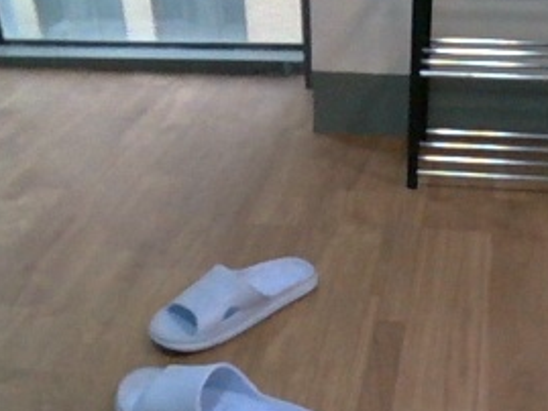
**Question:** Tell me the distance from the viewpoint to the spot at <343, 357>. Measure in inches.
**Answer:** approx. 36.7 inches

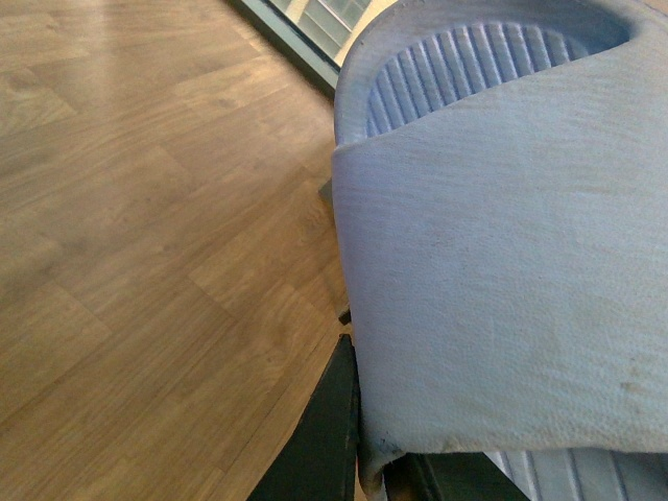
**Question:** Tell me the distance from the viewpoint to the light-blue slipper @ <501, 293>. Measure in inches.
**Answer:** approx. 2.8 inches

